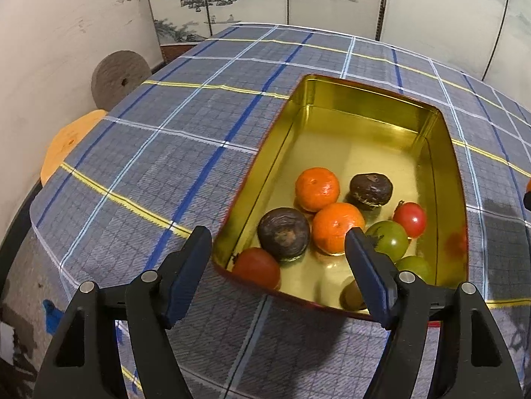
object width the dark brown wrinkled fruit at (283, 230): 0.038m
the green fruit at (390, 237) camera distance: 0.146m
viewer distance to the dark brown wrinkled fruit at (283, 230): 0.161m
